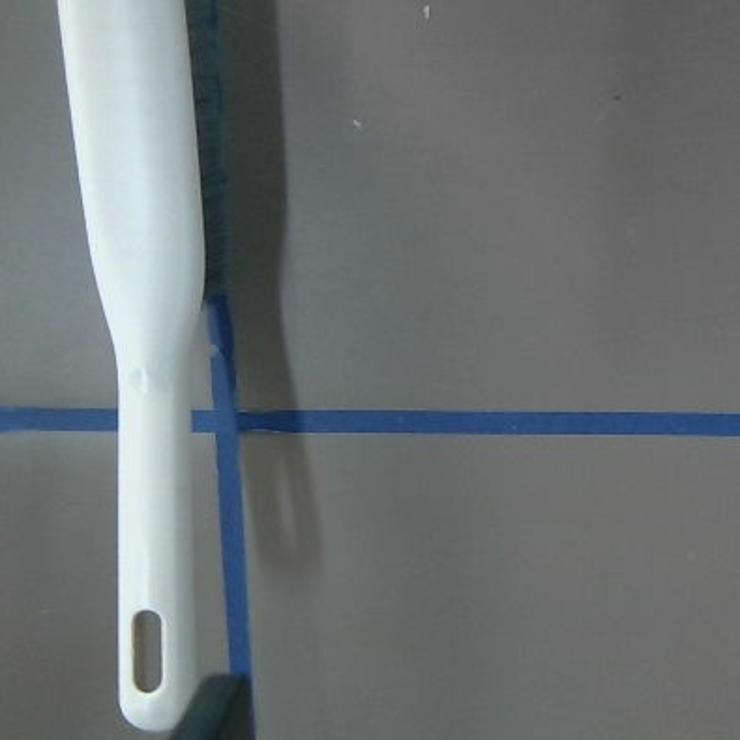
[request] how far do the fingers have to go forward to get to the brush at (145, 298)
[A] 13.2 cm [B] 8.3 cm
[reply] A
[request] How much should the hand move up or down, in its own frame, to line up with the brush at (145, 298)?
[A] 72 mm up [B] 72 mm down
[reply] A
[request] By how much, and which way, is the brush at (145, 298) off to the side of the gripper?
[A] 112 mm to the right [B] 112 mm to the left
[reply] B
